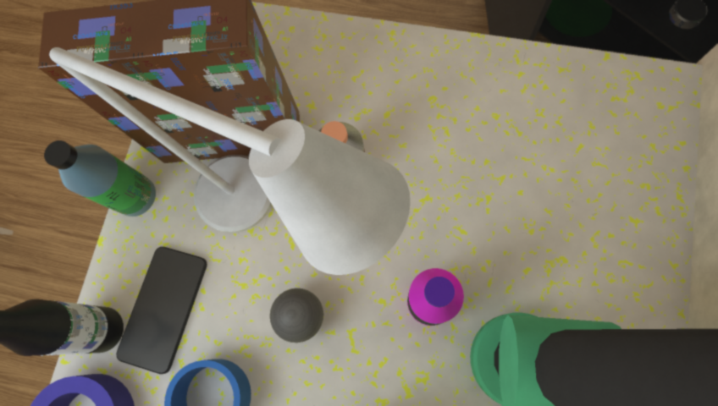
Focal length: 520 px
Checking the ball at pixel (296,315) against the box at pixel (179,62), the one with less depth is the box.
The distance from the camera to the spot at pixel (69,385) is 628 mm.
Of the bottle at pixel (102,178) and the spot at pixel (89,134), the one sitting further away is the spot at pixel (89,134).
The ball at pixel (296,315) lies at a distance from the phone at pixel (162,310) of about 200 mm.
